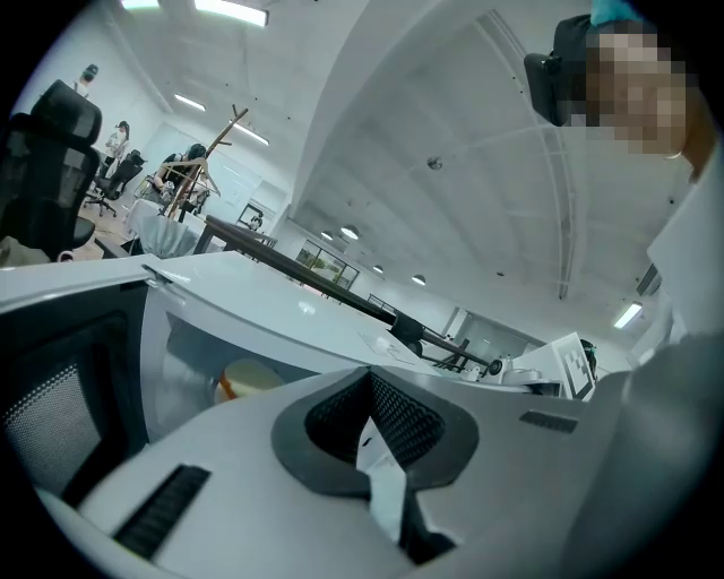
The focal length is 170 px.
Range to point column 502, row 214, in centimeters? The depth is 236.5 centimeters.
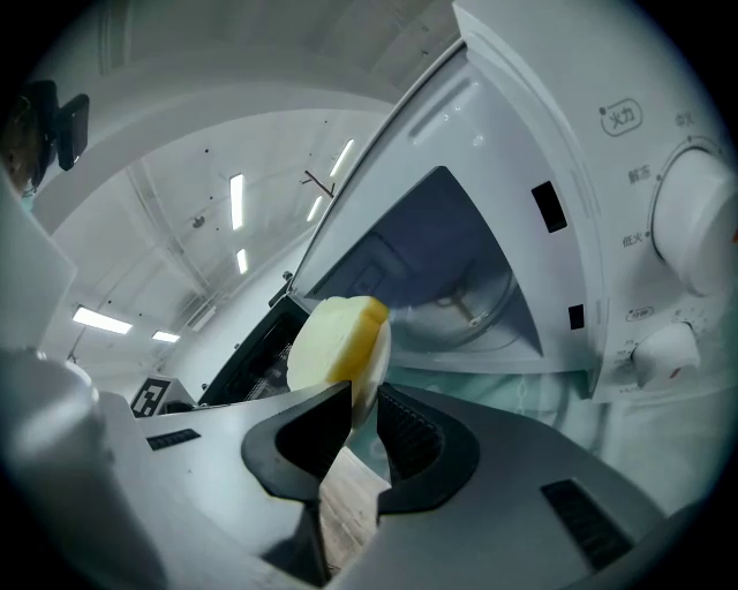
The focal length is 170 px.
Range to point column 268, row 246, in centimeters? The depth is 468.4 centimeters.
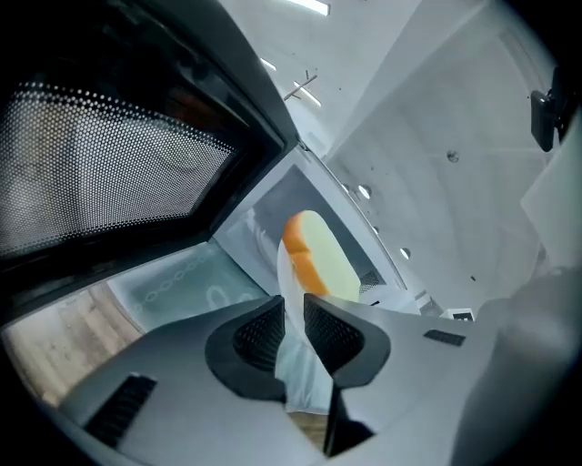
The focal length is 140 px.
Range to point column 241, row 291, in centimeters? The depth is 24.1 centimeters.
